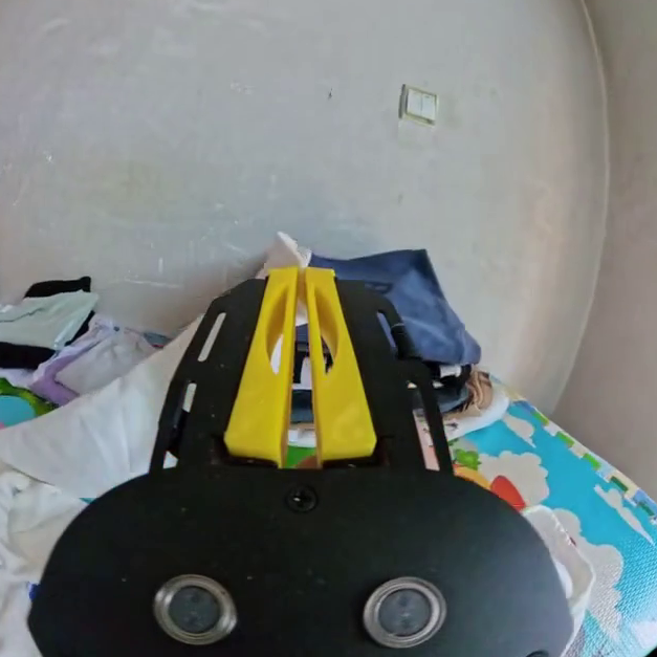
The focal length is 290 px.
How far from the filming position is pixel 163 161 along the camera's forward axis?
1.906 feet

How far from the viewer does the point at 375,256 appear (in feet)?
2.013

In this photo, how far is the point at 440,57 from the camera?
1.965ft

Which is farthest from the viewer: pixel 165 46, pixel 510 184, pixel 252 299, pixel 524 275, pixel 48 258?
pixel 524 275

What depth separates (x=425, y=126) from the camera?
674 millimetres

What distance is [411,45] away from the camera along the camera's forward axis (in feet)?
1.881

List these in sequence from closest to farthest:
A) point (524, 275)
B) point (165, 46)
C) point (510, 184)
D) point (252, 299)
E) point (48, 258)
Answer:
point (252, 299)
point (165, 46)
point (48, 258)
point (510, 184)
point (524, 275)

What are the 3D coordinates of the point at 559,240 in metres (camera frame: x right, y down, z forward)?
(0.917, -0.295, 0.927)

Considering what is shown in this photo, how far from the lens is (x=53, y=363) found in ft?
1.432

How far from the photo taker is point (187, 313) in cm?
74.2

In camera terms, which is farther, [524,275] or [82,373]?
[524,275]

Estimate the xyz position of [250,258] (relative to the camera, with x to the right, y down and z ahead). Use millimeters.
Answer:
(-200, -178, 723)

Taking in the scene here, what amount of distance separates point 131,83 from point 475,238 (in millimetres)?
1102

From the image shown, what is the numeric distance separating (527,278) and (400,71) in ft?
2.696

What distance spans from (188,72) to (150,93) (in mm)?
115

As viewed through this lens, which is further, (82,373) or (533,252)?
(533,252)

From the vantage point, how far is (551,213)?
0.876m

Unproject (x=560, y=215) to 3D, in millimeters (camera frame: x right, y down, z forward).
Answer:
(913, -384, 888)

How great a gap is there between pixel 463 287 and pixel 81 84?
130.8 cm

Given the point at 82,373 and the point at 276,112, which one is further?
the point at 276,112

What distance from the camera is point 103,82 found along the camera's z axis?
1.451ft

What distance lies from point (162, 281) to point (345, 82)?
28.65 inches

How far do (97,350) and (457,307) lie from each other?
1004 millimetres
